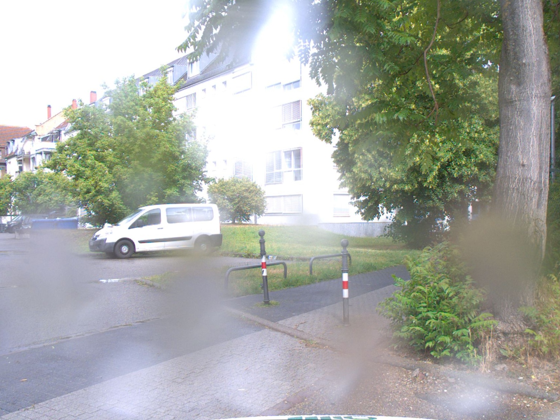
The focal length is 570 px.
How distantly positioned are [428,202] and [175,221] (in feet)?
30.8

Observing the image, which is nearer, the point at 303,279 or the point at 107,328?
the point at 107,328

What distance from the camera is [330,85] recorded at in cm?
824

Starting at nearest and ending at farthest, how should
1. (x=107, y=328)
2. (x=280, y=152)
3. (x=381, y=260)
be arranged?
(x=107, y=328) → (x=381, y=260) → (x=280, y=152)

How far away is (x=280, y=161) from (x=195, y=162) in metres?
13.1

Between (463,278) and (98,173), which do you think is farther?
(98,173)

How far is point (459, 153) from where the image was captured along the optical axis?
20373mm

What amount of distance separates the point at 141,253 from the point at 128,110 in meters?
11.7

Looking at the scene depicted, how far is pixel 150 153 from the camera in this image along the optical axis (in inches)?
1161

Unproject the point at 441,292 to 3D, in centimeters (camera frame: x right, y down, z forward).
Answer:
(157, 76, 542)

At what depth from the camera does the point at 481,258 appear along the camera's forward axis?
19.1 ft

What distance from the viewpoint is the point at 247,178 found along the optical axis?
127 ft

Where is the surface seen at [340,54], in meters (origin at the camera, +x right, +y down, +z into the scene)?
(0.68, -1.67, 6.35)

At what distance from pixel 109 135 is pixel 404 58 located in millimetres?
29472

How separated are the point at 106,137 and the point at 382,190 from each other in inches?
651

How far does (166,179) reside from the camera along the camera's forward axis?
1269 inches

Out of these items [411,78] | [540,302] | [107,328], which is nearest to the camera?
[540,302]

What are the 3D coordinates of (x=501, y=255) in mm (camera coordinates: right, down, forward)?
(2118, 417, 5338)

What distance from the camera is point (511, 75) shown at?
5362 mm

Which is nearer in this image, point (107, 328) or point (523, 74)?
point (523, 74)

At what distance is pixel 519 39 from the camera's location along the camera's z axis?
5.17 m

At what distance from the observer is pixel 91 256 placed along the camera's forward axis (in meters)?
21.9

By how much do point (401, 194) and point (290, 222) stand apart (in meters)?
19.7
